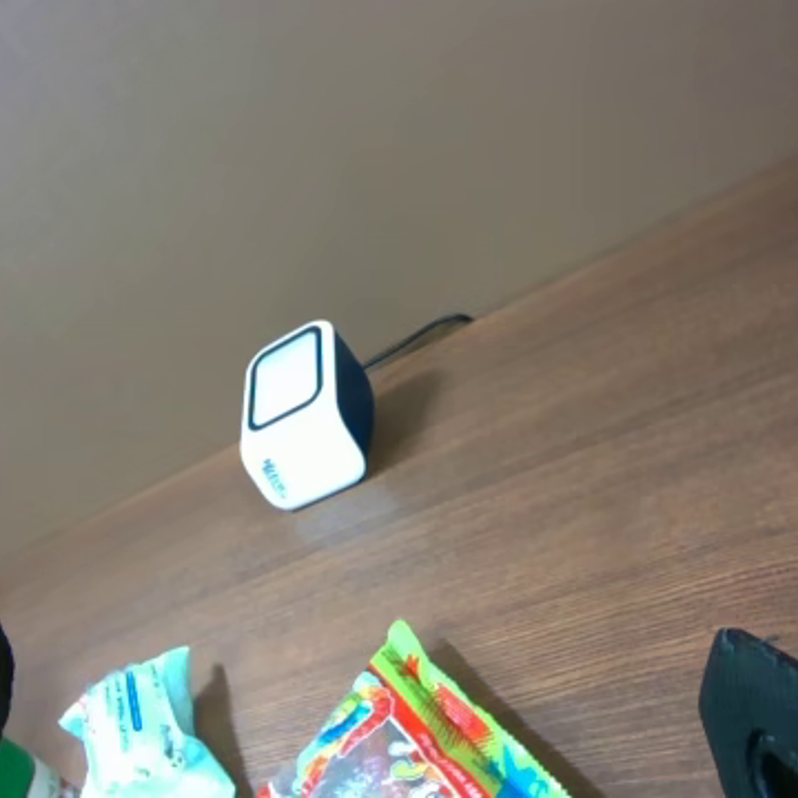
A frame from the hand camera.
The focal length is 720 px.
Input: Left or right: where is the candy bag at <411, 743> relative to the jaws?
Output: I'd say right.
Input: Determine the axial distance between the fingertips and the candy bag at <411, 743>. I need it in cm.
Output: Around 12.4 cm forward.
